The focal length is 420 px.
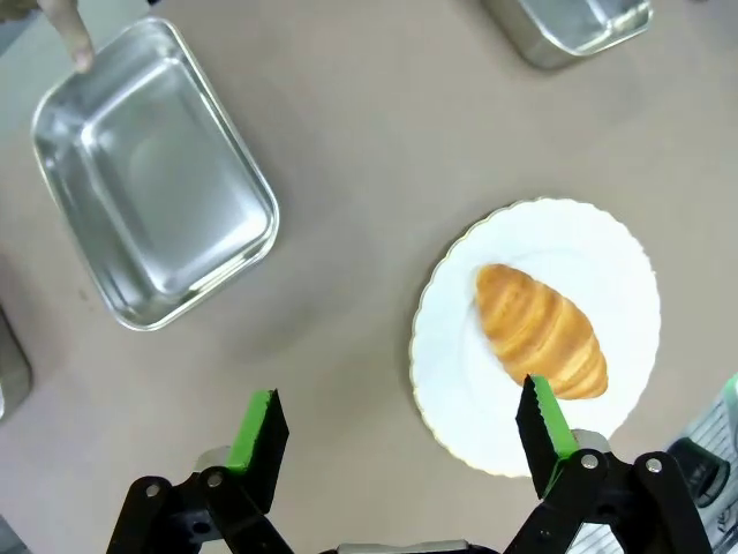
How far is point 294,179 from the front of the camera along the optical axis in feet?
0.932

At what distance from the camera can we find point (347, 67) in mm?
277

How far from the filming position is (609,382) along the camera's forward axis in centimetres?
31.2

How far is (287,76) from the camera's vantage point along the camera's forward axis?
10.80 inches

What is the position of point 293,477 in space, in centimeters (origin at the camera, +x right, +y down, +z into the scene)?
(-6.1, 15.6, 30.9)

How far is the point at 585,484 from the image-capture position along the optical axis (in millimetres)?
83

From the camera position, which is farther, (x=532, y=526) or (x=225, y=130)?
(x=225, y=130)

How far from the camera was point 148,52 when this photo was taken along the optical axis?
234 millimetres

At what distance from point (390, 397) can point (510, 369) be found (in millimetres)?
91

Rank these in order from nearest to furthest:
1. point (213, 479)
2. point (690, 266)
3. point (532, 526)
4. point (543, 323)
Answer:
point (532, 526)
point (213, 479)
point (543, 323)
point (690, 266)

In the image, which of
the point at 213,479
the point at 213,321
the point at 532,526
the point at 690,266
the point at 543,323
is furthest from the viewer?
the point at 690,266

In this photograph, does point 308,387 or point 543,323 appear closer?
point 543,323

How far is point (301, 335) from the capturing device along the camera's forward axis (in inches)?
11.67

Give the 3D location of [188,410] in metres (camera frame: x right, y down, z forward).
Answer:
(-0.141, 0.099, 0.296)

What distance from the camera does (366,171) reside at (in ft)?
0.941

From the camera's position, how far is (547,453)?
102 mm

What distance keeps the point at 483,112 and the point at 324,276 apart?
0.556ft

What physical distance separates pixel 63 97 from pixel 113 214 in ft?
0.317

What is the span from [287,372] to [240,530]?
22.1 centimetres

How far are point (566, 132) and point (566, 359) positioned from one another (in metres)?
0.177

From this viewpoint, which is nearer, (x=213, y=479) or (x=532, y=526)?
(x=532, y=526)

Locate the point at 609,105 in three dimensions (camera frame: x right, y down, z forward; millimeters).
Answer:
(205, -151, 293)

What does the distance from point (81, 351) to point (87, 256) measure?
0.107 metres
